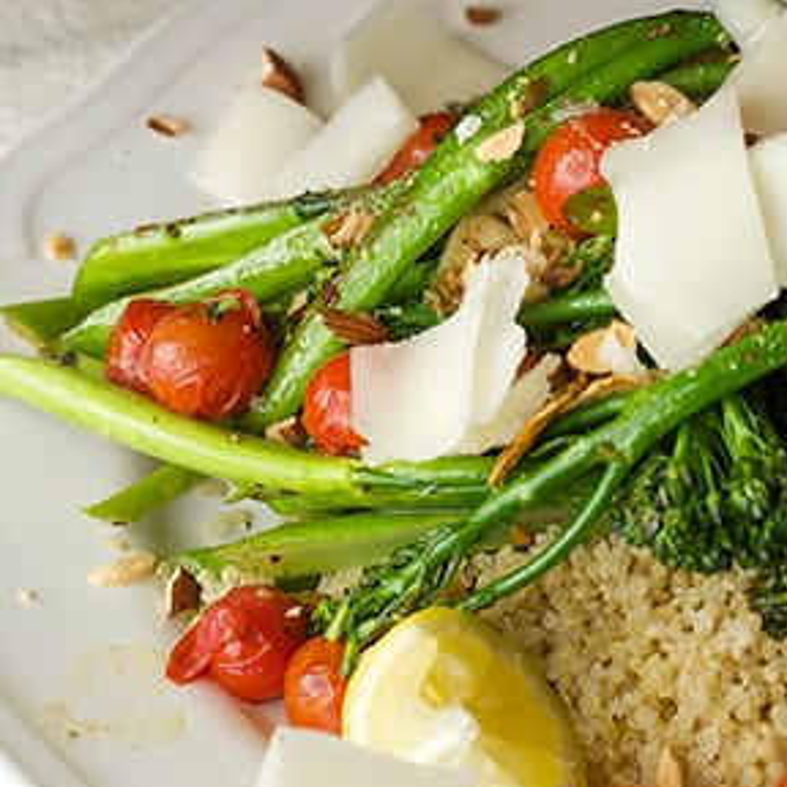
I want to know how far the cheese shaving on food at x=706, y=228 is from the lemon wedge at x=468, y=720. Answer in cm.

9.9 cm.

